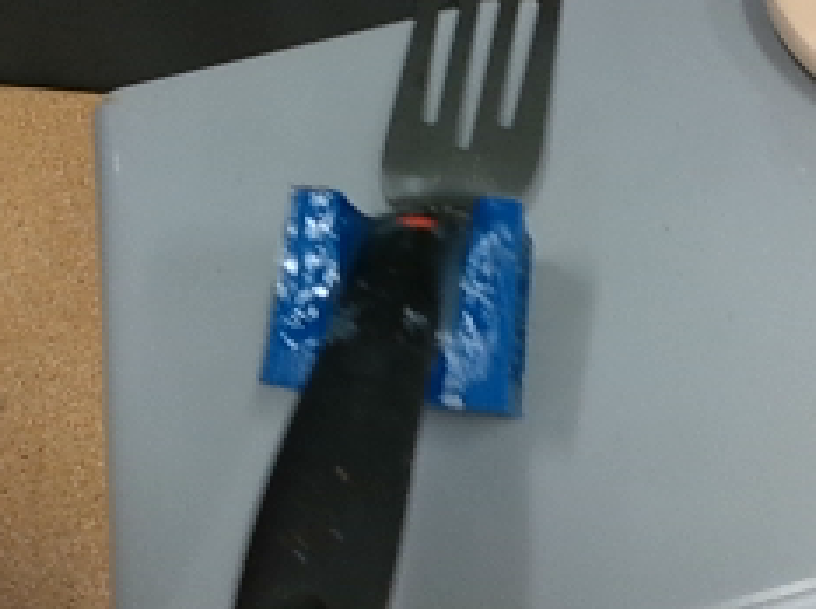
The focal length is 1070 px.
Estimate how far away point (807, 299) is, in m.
0.249
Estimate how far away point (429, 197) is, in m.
0.273
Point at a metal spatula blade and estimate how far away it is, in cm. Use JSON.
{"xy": [432, 169], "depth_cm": 27.9}
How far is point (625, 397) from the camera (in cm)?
24.2
